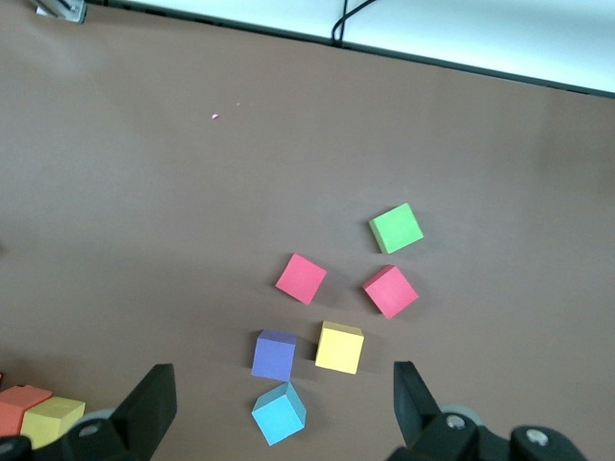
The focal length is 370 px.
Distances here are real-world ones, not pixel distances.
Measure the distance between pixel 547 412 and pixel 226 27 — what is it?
85.4cm

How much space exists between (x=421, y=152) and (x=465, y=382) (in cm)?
39.3

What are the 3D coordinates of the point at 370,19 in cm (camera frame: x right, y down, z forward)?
(10.5, -36.8, 63.9)

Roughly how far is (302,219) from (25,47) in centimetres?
59.4

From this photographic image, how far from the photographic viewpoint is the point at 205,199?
644mm

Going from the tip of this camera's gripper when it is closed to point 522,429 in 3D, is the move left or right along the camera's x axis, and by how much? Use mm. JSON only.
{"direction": "right", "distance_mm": 68}

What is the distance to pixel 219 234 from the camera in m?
0.641

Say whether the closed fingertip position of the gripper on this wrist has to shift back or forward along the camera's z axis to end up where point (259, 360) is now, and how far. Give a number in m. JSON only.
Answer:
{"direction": "forward", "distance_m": 0.404}

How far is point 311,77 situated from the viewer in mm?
645

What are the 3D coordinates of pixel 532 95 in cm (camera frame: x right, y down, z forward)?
(38.0, -23.3, 62.8)

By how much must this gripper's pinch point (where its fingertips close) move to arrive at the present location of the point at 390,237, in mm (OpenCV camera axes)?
(134, -51, 405)

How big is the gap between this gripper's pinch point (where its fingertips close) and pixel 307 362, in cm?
48.9

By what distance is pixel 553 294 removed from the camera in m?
0.613

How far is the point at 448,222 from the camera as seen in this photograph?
2.054ft

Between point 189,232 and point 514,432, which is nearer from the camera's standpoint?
point 514,432

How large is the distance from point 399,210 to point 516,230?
218 mm

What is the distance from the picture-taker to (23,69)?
66.8 centimetres

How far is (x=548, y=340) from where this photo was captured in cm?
61.0

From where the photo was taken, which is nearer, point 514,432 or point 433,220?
point 514,432

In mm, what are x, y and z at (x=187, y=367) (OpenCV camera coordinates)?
(-208, 231, 632)

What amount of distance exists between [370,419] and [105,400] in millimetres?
454

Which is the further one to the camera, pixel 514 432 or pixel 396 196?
pixel 396 196

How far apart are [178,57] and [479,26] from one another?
0.525m

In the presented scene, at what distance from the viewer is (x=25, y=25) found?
672mm

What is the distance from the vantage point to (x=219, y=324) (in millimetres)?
634
